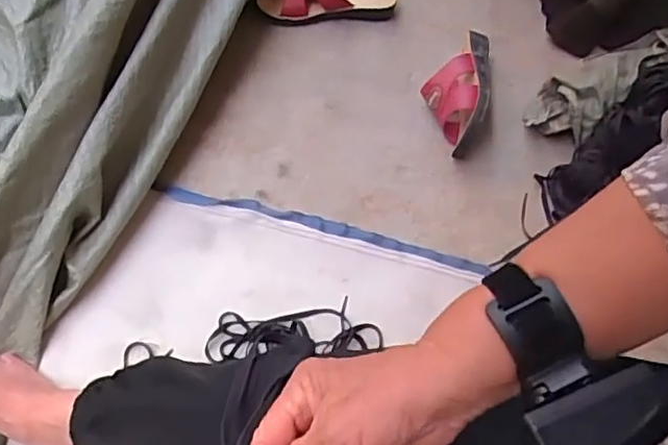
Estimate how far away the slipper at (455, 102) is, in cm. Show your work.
Edges: (469, 31), (468, 149)
Actual span parallel to the image plane ≈ 18.0 cm
Span in the image = sqrt((469 - 468)^2 + (149 - 31)^2) = 118 px
Focal length ≈ 620 px
Distance from the camera = focal length * actual span / span in the image = 620 * 18.0 / 118 = 94.6 cm
